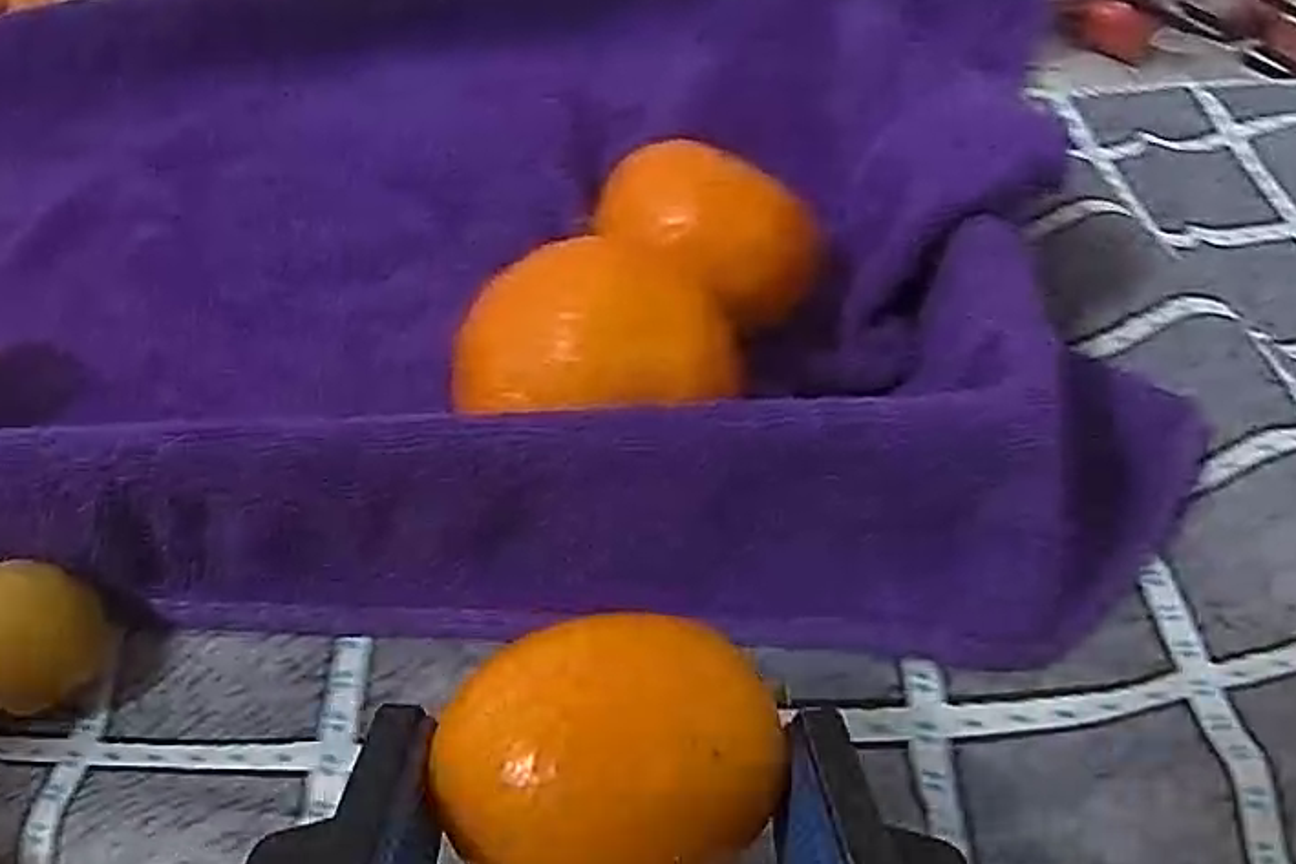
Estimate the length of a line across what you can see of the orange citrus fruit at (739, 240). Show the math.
True span ≈ 4.0 cm
Edges: (621, 161), (810, 288)
Apparent span = √((810 − 621)² + (288 − 161)²) = 228 px
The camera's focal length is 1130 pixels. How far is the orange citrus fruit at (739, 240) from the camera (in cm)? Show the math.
Depth = focal length × true span ÷ apparent span = 1130 × 4.0 ÷ 228 = 19.8 cm
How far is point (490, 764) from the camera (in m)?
0.10
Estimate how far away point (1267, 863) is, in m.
0.12
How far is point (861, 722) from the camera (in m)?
0.15
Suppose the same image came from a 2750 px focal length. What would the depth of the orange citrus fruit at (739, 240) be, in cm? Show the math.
Depth = focal length × true span ÷ apparent span = 2750 × 4.0 ÷ 228 = 48.2 cm
